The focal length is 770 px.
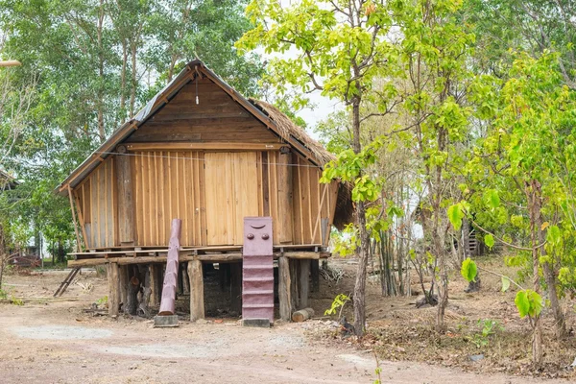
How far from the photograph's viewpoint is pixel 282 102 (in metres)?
13.0

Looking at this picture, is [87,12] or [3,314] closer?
[3,314]

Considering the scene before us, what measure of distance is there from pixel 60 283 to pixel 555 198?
18894 millimetres

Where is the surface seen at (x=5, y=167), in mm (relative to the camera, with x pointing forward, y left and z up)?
(28016, 10266, 889)

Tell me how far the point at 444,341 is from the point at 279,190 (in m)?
5.45

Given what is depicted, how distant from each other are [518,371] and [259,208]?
7681mm

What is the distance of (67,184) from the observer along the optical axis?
16.3 m

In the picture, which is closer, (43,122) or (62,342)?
(62,342)

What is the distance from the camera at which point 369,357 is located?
11141 mm

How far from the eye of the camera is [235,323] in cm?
1483

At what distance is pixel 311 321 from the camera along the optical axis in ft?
49.2

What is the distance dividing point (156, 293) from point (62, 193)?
3148 millimetres

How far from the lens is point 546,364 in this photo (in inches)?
392

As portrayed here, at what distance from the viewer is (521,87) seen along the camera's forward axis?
34.0 ft

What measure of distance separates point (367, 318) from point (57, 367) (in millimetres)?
7741

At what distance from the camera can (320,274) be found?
25.7m

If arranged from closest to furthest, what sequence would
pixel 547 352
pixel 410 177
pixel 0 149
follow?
pixel 547 352, pixel 410 177, pixel 0 149

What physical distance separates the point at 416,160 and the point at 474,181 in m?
6.74

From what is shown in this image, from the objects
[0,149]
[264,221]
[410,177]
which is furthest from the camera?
[0,149]

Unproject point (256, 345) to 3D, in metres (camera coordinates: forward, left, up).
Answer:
(12.23, 0.49, -2.43)

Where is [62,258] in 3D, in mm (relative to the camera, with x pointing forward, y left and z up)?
(35594, 10386, -3078)

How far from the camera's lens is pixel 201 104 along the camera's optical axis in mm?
16609

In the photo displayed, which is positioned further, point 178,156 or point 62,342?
point 178,156
